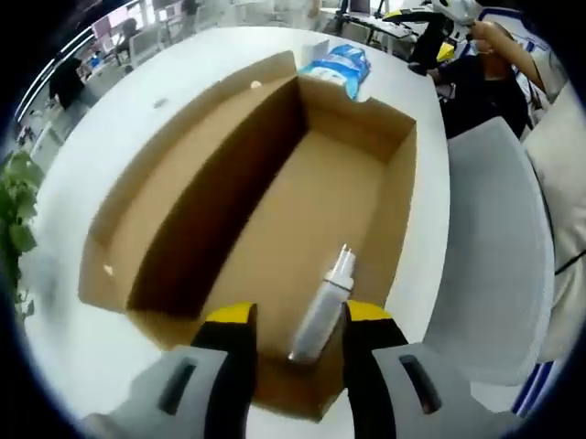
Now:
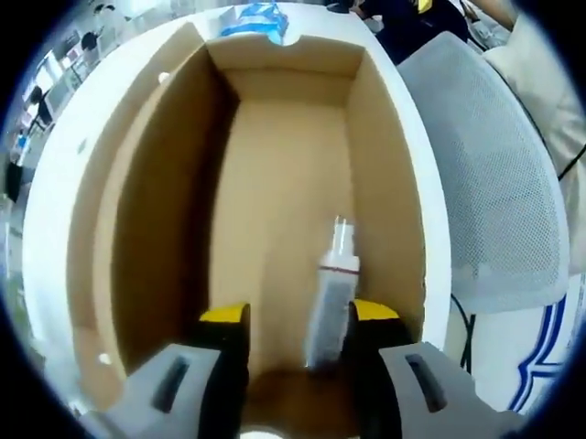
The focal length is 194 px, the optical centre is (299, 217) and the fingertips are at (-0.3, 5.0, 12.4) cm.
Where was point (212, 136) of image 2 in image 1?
[278, 149]
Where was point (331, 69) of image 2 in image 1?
[386, 131]
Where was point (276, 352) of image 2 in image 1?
[265, 337]
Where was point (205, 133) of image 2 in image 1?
[274, 145]
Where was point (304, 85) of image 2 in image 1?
[361, 136]
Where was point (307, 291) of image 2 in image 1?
[306, 295]
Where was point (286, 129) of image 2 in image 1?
[335, 166]
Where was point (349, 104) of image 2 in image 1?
[390, 163]
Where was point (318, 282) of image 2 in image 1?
[317, 290]
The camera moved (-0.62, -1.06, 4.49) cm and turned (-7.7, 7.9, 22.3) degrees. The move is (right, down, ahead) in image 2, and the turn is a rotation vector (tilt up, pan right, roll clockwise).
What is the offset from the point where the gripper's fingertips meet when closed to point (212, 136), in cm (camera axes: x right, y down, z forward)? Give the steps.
In image 1: (278, 149)
Lens distortion: too large to triangulate
Depth by eye ~ 16.6 cm
Right of the camera ~ -8.6 cm
Down from the camera ~ -8.0 cm
Offset = (right, down, depth) - fingertips = (-8.6, -8.0, 16.6) - (-0.3, 5.0, 12.4) = (-8.3, -13.0, 4.2) cm
Between the fingers? no
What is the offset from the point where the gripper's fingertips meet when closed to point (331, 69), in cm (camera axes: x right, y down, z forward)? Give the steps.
In image 1: (386, 131)
Lens distortion: significant, but it mostly cancels in the depth
Without the rotation = (386, 131) rotated by (7.7, -7.9, -22.3) degrees = (317, 79)
Parallax in x = 317 - 331 = -14 px
Pixels from centre = 317 - 299 = 18 px
Depth = (focal length * move right - pixels from centre * move ahead) / parallax = (194 * (-0.62) - 18 * 4.49) / (-14) = (-120.28 - 80.82) / (-14) = -201.1 / (-14) = 14.4 cm
Right of the camera ~ 3.1 cm
Down from the camera ~ -14.3 cm
Offset = (right, down, depth) - fingertips = (3.1, -14.3, 14.4) - (-0.3, 5.0, 12.4) = (3.4, -19.3, 2.0) cm
Between the fingers? no
